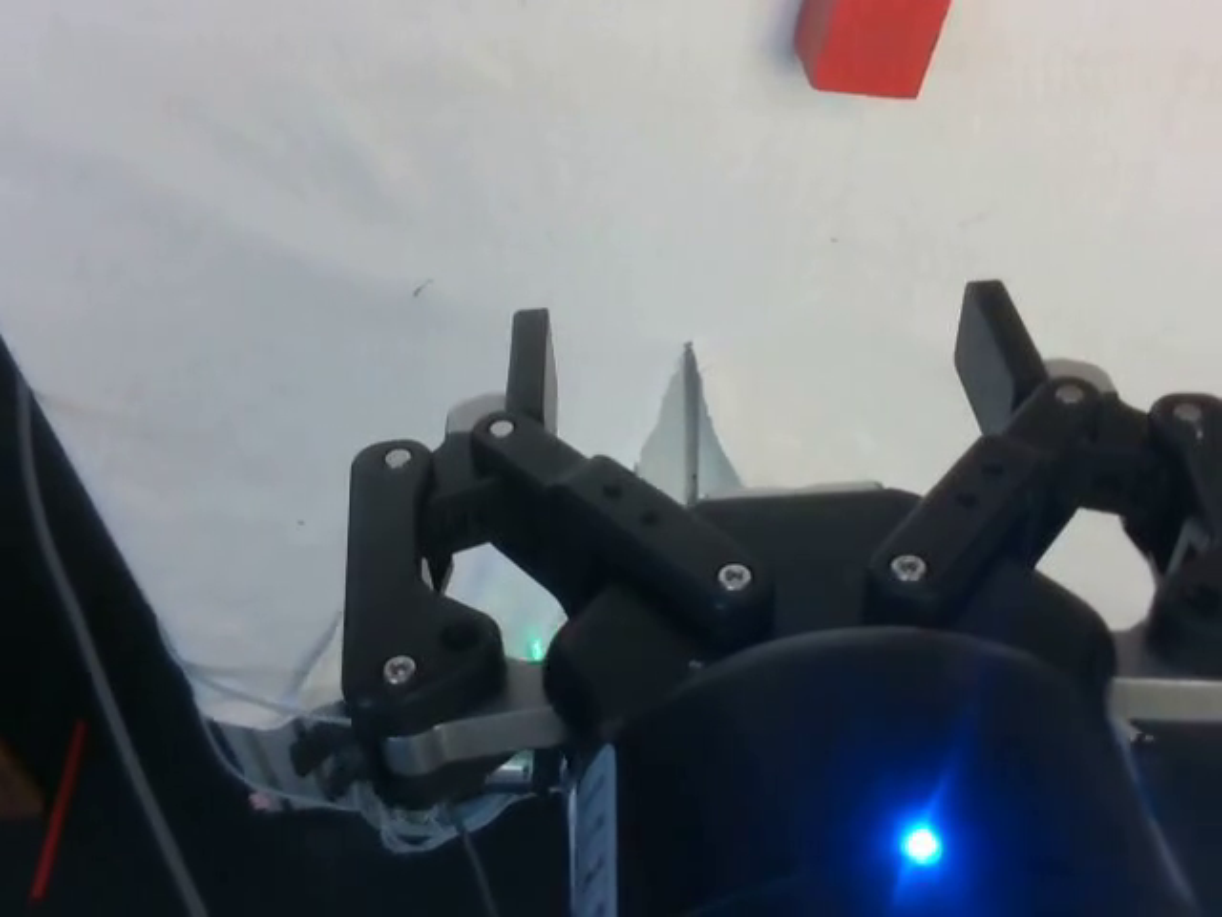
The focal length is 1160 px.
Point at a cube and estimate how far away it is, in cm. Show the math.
Location: (873, 42)
Edges: (791, 49), (934, 49)
Apparent span = 934 - 791 = 143 px
Real span ≈ 6.6 cm
Distance from the camera = focal length · real span / apparent span = 1160 · 6.6 / 143 = 53.5 cm
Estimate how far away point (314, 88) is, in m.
0.548
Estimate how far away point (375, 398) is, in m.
0.689
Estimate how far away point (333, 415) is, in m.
0.697
